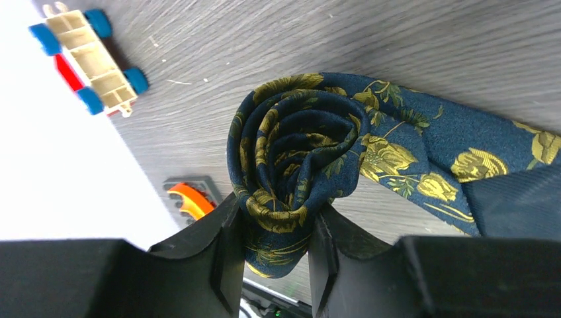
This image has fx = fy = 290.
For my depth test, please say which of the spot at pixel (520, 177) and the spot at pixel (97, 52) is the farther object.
the spot at pixel (97, 52)
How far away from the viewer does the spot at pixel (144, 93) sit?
about 0.320 m
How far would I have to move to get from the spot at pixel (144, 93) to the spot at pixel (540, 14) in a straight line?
about 0.330 m
